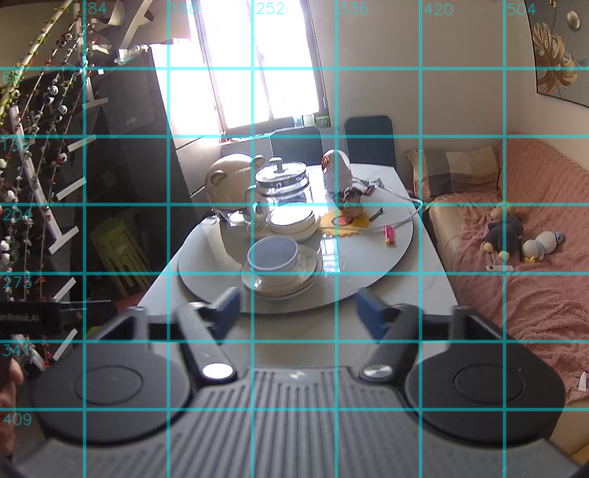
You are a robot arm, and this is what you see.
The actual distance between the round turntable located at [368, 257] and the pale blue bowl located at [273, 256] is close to 25cm.
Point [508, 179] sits 147cm from the camera.
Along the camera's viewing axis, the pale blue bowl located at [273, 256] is 63cm out.
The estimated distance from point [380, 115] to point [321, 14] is 89cm.
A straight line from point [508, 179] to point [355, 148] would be 117cm long.
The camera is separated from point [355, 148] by 191cm.
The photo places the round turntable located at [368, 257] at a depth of 70cm.
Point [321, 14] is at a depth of 152cm.
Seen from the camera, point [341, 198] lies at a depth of 89cm.
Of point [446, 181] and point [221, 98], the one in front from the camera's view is point [446, 181].
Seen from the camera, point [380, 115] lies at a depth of 182cm.
